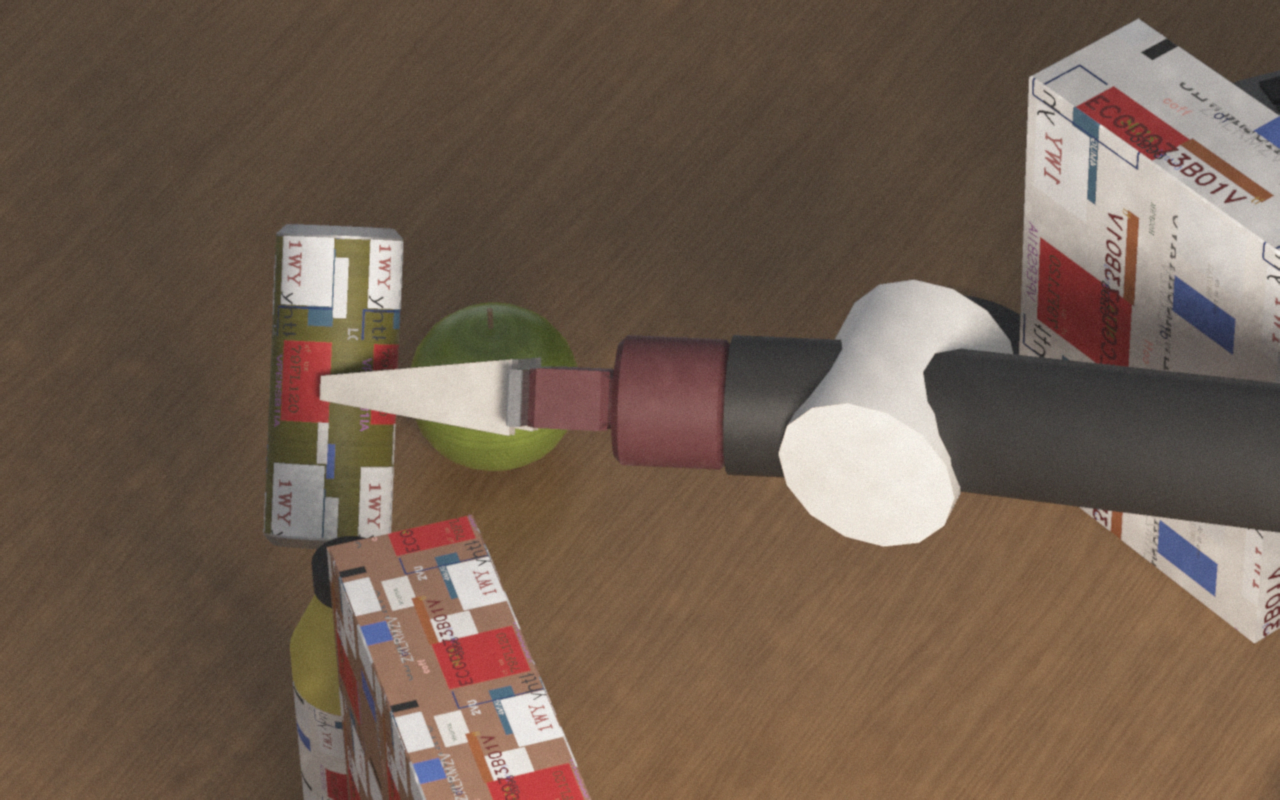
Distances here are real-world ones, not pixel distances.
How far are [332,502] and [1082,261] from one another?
0.337 metres

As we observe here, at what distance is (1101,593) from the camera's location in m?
2.241

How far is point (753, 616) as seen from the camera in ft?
7.332

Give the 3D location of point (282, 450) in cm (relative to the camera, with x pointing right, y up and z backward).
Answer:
(-14.8, -2.1, -213.5)

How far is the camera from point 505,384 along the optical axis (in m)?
2.097

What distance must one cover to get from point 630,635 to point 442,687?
0.326 m

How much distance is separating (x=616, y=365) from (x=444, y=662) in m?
0.238

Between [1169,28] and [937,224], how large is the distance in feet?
0.624

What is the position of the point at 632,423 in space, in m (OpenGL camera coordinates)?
(-0.003, -0.010, -2.114)

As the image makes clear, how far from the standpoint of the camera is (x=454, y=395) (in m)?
2.104

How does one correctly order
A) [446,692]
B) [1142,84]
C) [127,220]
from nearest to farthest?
[446,692] → [1142,84] → [127,220]

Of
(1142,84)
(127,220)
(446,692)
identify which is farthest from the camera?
(127,220)

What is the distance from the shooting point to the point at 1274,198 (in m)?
2.097

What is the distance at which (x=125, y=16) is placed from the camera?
256.2cm

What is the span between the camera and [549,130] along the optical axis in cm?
248.8

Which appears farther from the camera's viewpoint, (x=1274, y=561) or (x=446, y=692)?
(x=1274, y=561)

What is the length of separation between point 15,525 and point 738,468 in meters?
0.360

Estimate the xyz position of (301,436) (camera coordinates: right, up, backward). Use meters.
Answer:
(-0.140, -0.015, -2.129)

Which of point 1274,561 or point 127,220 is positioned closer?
point 1274,561

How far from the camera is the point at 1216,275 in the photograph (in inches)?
83.24

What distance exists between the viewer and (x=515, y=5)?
8.406 feet

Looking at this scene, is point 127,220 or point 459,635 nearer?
point 459,635

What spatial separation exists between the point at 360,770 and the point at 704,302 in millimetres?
448
